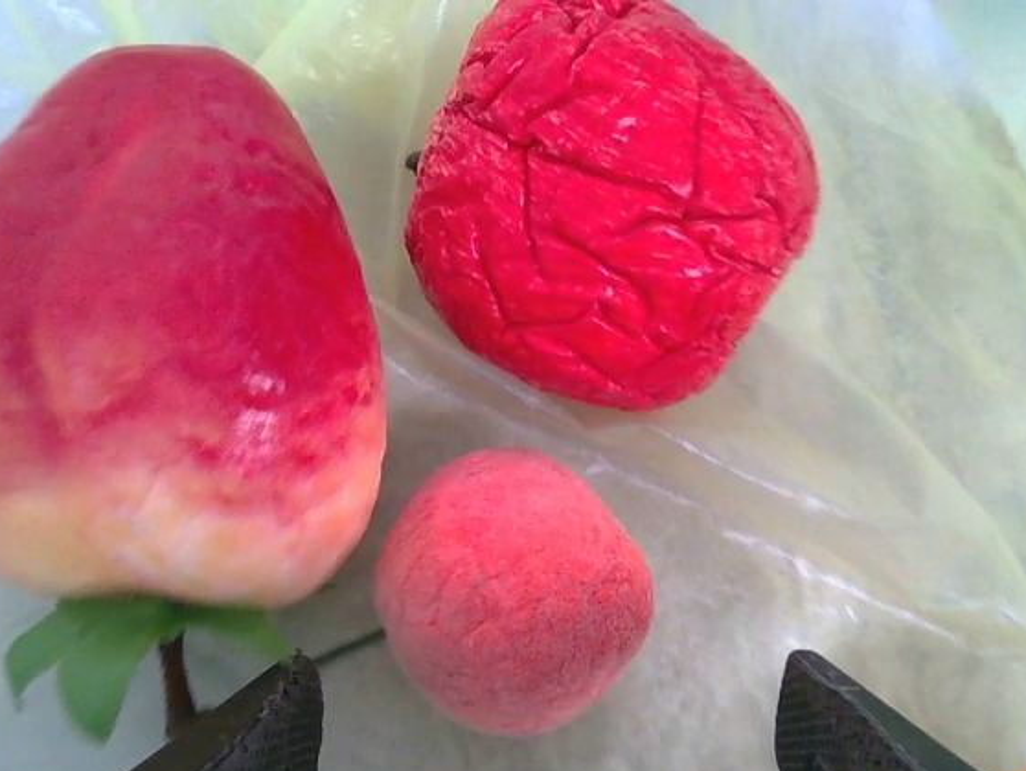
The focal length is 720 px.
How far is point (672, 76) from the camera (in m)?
0.10
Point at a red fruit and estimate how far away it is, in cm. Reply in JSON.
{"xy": [171, 414], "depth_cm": 7.6}
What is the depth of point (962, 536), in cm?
15.9
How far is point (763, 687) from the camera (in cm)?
13.7
